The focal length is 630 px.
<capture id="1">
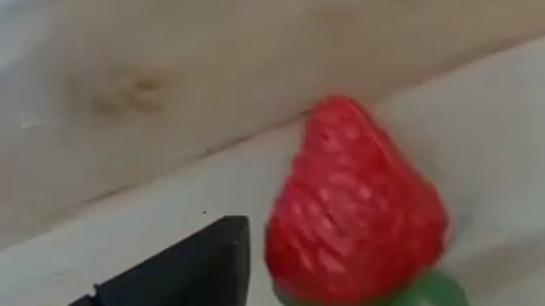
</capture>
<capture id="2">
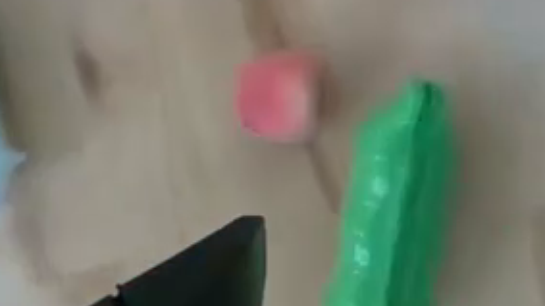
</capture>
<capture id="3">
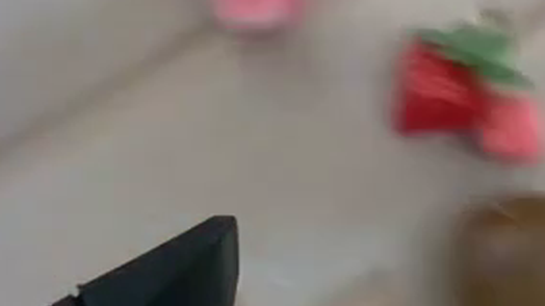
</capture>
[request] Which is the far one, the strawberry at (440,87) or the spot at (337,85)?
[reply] the spot at (337,85)
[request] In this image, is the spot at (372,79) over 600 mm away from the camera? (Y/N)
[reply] N
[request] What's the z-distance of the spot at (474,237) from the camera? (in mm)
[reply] 205 mm
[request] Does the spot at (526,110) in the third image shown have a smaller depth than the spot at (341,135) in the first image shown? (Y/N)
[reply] N
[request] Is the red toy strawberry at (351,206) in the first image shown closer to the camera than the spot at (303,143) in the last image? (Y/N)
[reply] Y
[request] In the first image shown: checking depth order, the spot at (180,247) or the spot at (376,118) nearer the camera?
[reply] the spot at (180,247)
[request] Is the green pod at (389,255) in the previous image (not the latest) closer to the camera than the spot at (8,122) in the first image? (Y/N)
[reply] N
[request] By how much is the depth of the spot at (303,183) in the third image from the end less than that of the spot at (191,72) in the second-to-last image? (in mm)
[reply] 122 mm
